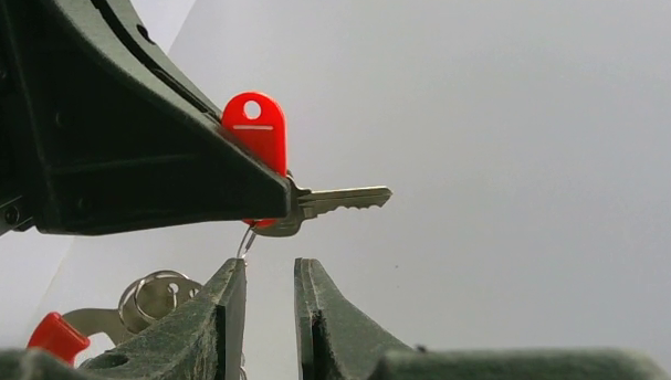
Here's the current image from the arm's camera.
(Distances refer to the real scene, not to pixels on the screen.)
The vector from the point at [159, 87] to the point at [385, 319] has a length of 63.4 cm.
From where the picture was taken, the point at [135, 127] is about 14.8 cm away.
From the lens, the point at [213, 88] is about 84.2 cm away.
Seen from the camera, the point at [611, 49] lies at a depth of 70.9 cm.
